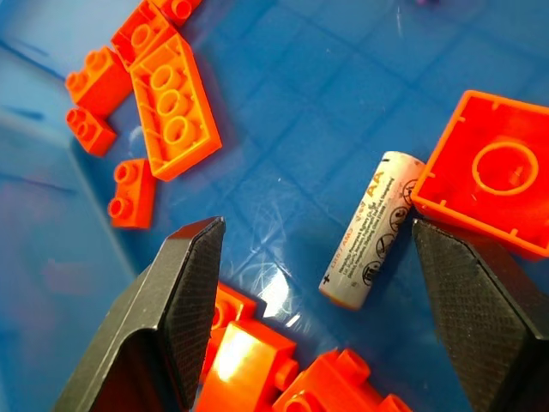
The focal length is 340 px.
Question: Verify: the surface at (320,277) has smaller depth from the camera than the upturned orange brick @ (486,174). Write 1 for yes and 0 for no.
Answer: 0

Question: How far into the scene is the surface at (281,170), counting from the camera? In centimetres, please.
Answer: approx. 14.3 centimeters

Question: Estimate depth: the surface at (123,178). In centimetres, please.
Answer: approx. 16.4 centimeters

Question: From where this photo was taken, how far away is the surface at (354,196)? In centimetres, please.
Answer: approx. 12.4 centimeters

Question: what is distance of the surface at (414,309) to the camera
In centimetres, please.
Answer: approx. 10.4 centimeters

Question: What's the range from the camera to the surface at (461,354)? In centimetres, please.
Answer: approx. 7.5 centimeters

